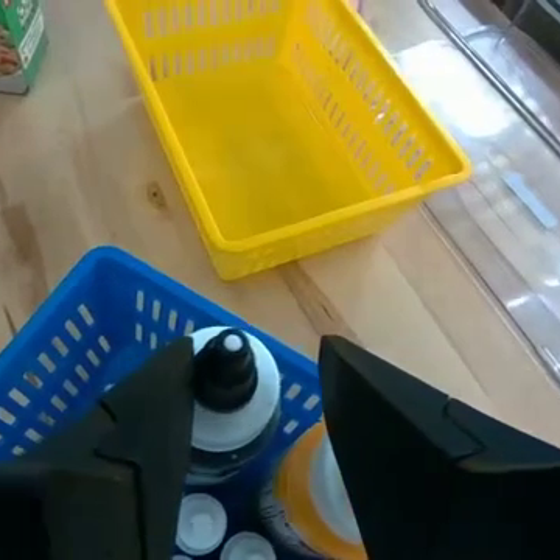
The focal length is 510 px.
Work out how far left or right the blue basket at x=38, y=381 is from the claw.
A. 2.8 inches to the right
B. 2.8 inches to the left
B.

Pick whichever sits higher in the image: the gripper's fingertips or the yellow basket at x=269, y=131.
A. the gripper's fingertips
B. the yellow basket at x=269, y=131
B.

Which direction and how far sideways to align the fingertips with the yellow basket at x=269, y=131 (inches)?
0.7 inches to the right.

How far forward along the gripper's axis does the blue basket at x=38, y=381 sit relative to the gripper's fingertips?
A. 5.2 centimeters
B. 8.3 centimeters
A.

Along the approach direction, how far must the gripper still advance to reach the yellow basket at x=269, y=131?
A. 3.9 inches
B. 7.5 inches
B.

